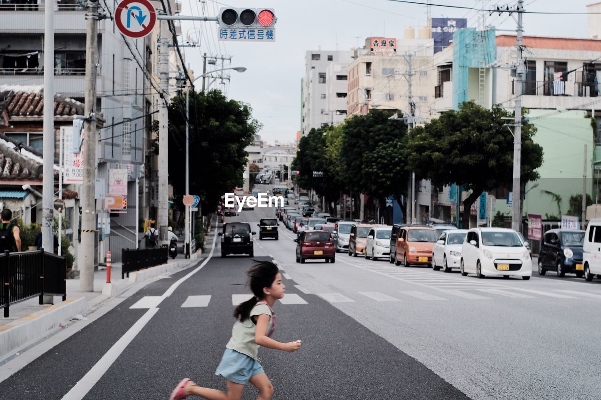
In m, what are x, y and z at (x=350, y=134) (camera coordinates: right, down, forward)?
(4.62, -6.09, 76.69)

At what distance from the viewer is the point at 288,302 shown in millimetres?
17781

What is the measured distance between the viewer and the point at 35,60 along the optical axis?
45156 millimetres

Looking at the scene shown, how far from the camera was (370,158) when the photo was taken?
72.8 m

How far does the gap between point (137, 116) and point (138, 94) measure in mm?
3479

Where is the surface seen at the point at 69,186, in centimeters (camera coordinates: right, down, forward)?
(-902, -53, 3206)

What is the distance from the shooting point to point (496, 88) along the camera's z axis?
61.4 m

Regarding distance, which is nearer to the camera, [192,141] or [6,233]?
[6,233]

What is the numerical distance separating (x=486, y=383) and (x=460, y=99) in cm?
5771

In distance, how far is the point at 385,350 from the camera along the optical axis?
35.4 feet

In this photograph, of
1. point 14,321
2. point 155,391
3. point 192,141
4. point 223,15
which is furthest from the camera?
point 192,141

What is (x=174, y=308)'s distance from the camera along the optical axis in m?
17.0

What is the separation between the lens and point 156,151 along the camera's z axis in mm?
63906

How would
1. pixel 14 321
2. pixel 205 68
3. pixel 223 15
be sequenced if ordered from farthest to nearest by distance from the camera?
pixel 205 68 → pixel 223 15 → pixel 14 321

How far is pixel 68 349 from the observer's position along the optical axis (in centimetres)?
1130

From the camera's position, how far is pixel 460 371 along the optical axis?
29.9ft

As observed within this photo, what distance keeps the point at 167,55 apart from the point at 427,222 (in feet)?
119

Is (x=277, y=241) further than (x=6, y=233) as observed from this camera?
Yes

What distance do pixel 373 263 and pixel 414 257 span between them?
304 cm

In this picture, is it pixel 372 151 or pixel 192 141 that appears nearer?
pixel 192 141

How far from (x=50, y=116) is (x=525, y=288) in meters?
13.1

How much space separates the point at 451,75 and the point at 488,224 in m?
23.7

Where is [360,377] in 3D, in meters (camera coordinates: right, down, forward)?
(0.65, 1.92, 8.88)
